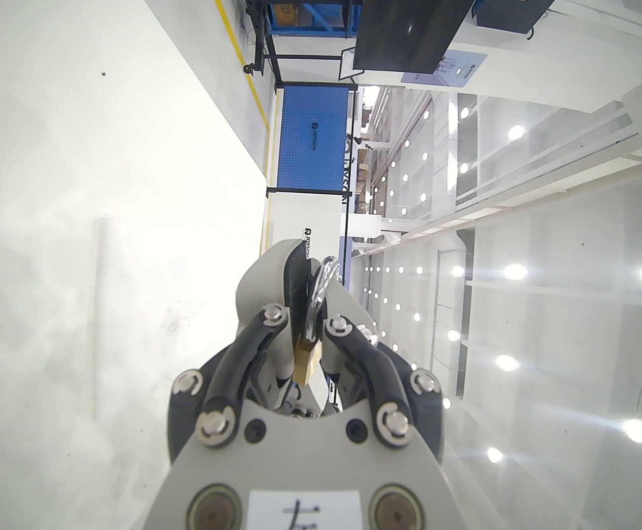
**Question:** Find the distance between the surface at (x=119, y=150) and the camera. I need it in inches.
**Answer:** 8.3 in

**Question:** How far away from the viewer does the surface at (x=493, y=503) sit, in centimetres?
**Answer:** 387.0 cm

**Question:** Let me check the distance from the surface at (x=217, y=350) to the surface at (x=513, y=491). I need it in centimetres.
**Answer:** 595.4 cm

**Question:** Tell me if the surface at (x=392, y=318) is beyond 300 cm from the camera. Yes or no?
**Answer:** yes

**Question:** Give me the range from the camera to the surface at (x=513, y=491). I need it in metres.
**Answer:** 3.573 m

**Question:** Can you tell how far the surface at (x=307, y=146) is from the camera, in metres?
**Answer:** 3.206 m

